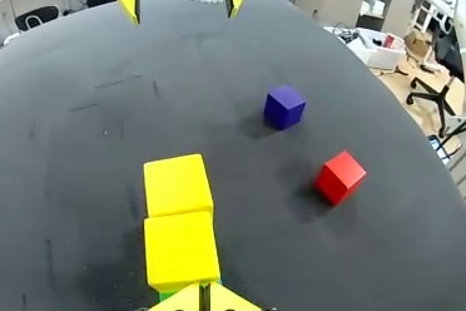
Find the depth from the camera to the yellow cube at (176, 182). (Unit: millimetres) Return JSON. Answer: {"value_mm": 126}
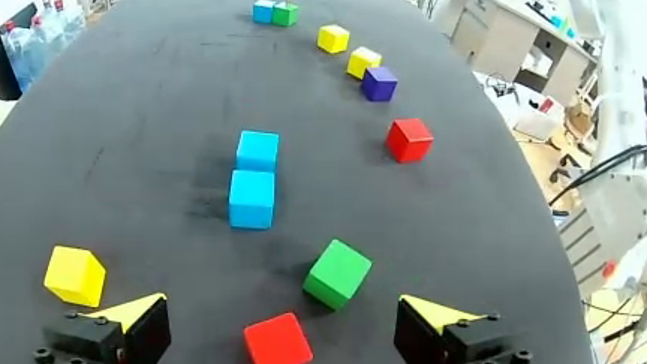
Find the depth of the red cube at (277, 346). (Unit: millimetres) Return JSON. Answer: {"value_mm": 153}
